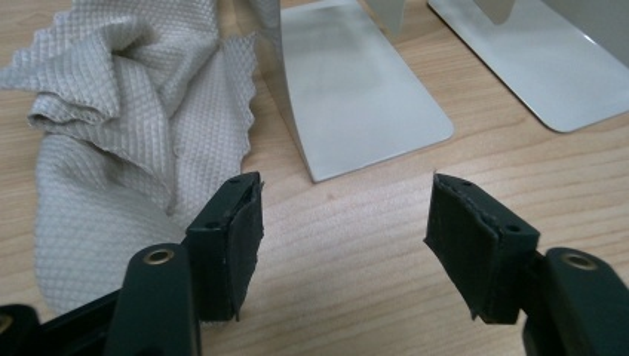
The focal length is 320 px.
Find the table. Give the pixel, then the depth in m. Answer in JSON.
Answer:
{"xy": [356, 284], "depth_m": 0.130}

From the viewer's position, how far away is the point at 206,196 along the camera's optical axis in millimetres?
145

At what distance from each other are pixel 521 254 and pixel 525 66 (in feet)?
0.606

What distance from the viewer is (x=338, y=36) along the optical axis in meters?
0.211

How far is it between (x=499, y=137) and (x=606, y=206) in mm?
57

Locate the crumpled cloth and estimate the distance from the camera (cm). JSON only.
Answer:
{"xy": [126, 141], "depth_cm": 13.8}

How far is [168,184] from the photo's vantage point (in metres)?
0.143

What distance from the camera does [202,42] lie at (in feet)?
0.632

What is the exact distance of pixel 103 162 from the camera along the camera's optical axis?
125 millimetres

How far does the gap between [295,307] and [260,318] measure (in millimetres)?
14

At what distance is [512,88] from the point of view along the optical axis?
191 mm

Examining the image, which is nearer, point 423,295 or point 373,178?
point 423,295

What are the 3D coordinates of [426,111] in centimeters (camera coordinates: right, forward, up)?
(6.3, 17.9, 3.7)

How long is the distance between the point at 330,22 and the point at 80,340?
0.704 feet

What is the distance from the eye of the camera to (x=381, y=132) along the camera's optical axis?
0.558 ft

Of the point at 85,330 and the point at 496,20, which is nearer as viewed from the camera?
the point at 85,330

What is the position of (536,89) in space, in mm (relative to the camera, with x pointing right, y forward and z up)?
(134, 191, 53)

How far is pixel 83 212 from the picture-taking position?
0.342 ft

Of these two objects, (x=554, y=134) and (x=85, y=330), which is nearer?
(x=85, y=330)
